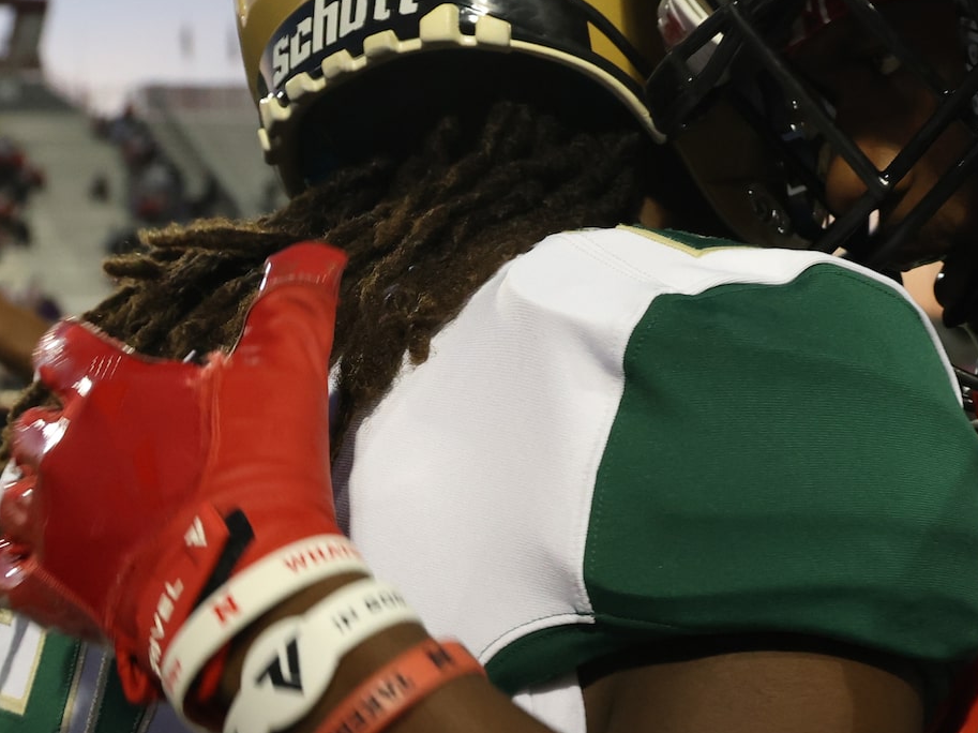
Checking: how far is the orange wristband located at (371, 721) from my camera right now? -> 64.2 centimeters
From the camera, how far is the white wristband located at (245, 607)? -> 66.9 centimeters
What is the Euclidean distance between point (698, 593) and the orange wristband located at (371, 721)? -> 10.2 centimeters
Please report the distance between the lens and the red football glove located at (174, 481). -> 72.7 centimeters
How far away does point (698, 593) sit from the point where this was shot? -> 66.6 centimeters
How far from the red football glove located at (174, 481) is the white wristband located at (245, 607)? -> 7.4 centimeters
